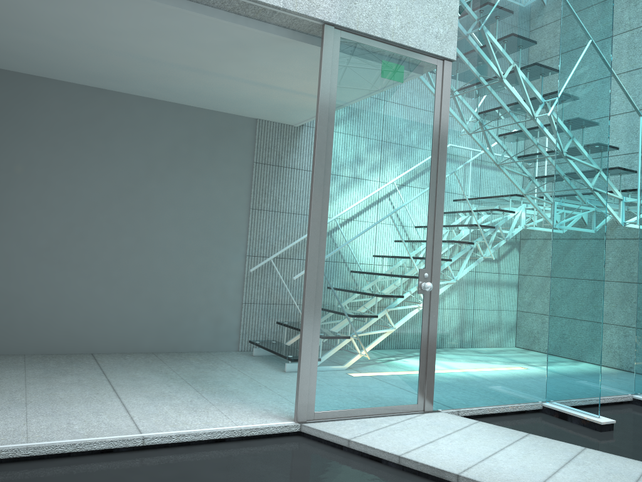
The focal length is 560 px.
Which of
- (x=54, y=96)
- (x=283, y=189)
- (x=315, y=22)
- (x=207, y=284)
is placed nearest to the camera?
(x=315, y=22)

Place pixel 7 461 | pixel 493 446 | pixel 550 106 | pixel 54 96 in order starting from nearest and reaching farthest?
pixel 7 461, pixel 493 446, pixel 550 106, pixel 54 96

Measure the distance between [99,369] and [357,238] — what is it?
6.47ft

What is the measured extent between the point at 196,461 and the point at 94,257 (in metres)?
2.33

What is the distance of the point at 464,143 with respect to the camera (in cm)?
334

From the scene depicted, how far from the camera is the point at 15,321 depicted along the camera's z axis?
3.93m

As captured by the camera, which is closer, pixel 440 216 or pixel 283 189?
pixel 440 216

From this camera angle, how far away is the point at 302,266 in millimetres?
5004

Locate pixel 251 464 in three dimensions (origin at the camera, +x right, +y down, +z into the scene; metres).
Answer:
(-0.29, 1.02, 2.33)

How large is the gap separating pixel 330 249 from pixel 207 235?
1982mm

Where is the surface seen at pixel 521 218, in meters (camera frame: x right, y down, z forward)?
(1.28, -0.02, 3.55)

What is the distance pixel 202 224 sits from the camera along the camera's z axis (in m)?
4.58

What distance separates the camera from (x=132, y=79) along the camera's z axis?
3.96m

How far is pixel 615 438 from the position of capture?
3097 mm

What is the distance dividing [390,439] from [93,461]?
1295 millimetres

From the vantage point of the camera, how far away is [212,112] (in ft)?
15.3

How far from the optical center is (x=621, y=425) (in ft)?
11.1

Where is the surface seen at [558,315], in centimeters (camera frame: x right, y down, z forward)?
(153, 60, 358)

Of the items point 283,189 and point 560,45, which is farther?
point 283,189

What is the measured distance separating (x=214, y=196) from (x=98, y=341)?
1432 mm

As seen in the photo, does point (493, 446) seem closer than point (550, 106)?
Yes

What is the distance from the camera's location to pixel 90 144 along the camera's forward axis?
165 inches

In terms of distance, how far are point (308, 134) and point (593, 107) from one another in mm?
2408
